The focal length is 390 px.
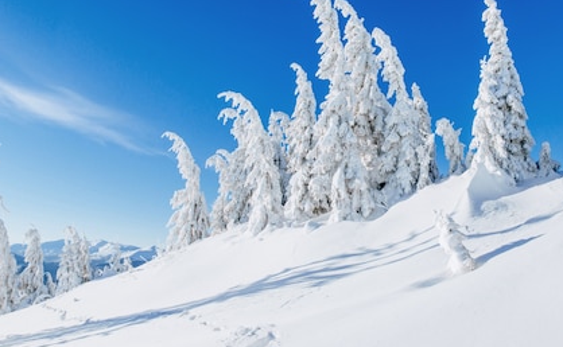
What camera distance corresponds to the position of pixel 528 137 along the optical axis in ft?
76.7

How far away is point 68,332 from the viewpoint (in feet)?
50.7

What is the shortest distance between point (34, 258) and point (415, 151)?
123 ft

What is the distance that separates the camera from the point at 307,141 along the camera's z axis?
85.7 ft

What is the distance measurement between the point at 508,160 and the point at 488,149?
69.9 inches

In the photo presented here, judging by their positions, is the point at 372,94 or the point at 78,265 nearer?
the point at 372,94

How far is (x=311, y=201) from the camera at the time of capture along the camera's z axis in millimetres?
23930

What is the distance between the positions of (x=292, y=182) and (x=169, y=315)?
467 inches

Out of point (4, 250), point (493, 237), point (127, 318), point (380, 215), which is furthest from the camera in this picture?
point (4, 250)

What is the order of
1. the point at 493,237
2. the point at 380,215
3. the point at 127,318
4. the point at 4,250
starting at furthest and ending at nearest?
1. the point at 4,250
2. the point at 380,215
3. the point at 127,318
4. the point at 493,237

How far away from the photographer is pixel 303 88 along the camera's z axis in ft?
88.8

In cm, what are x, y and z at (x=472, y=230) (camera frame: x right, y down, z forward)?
(705, 212, 1432)

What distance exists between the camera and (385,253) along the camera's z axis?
15568 mm

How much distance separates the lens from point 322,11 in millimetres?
25683

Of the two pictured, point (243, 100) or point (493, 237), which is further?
point (243, 100)

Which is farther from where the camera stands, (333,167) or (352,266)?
(333,167)

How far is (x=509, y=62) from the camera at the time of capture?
23579mm

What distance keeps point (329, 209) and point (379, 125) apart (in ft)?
21.2

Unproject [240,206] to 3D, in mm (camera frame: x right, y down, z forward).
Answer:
(-3378, 2756, 32817)

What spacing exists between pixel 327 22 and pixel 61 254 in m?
34.0

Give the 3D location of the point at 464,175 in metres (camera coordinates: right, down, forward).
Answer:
(9.94, 0.11, 21.12)

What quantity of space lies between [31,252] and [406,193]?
35943mm

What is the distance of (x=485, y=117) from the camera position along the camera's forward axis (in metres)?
21.8
